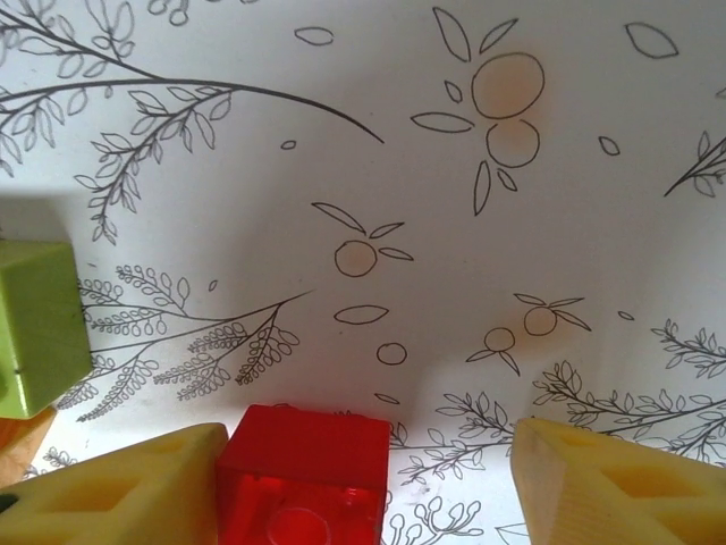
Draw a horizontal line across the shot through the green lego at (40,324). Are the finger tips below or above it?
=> below
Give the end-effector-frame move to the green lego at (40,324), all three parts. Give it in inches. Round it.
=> 3 left, then 1 up, then 0 forward
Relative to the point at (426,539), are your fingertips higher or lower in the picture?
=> higher
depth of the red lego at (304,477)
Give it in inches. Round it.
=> 3
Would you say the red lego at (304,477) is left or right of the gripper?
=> left
